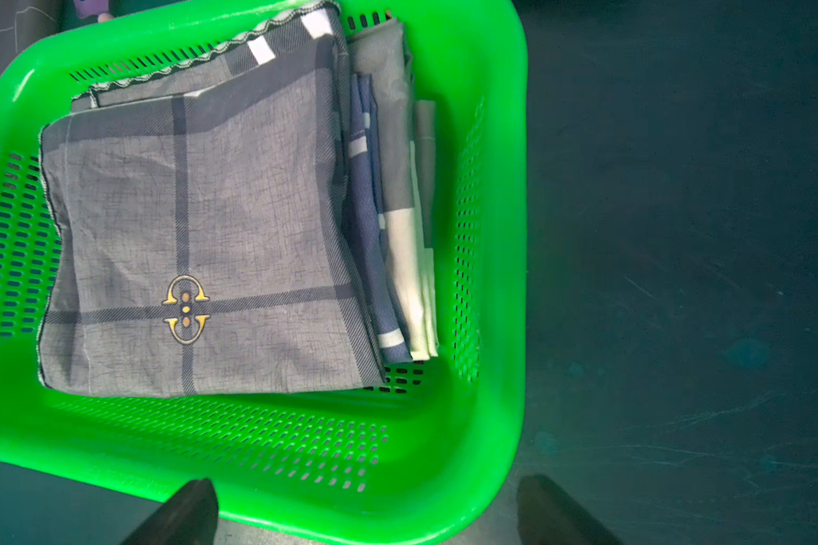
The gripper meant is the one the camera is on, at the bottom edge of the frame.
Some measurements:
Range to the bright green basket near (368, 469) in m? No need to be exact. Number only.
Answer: 0.18
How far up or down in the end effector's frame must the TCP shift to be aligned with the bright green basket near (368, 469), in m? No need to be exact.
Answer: down 0.06
